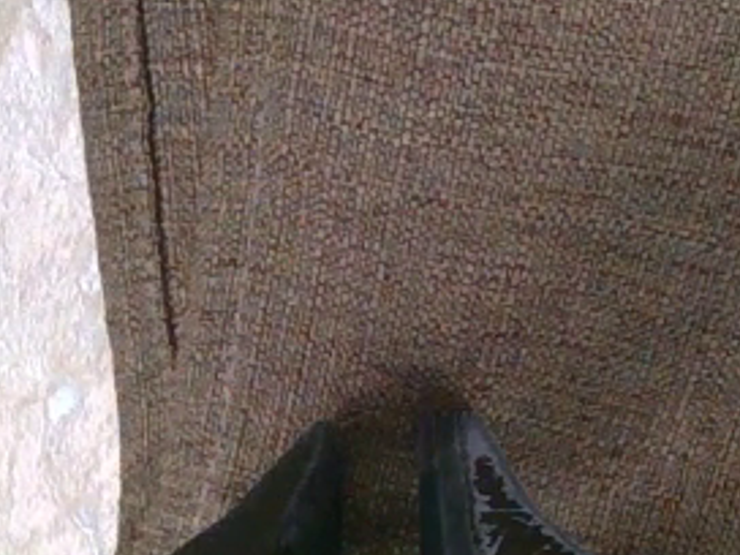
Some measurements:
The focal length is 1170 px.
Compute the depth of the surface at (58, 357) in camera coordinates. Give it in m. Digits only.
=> 0.162
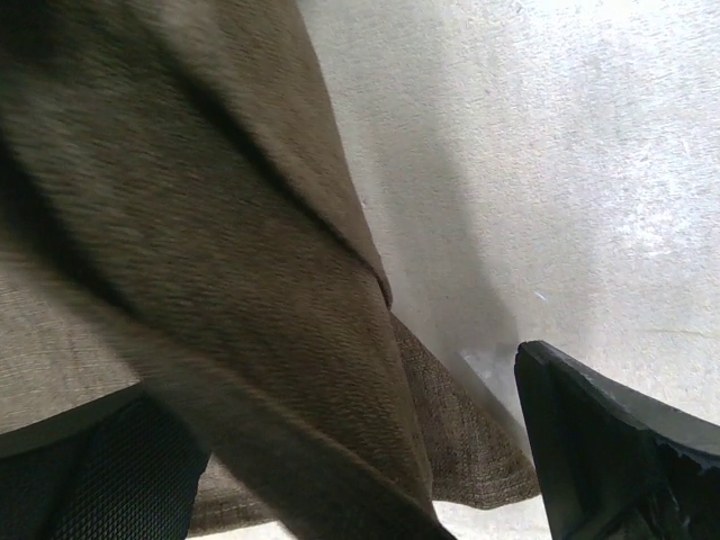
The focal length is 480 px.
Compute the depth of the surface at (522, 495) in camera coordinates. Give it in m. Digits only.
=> 0.165
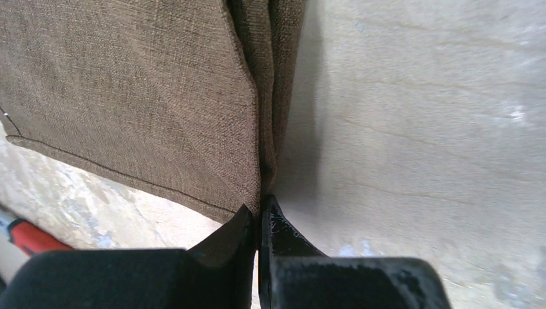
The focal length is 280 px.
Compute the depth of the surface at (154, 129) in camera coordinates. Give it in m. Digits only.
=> 0.157
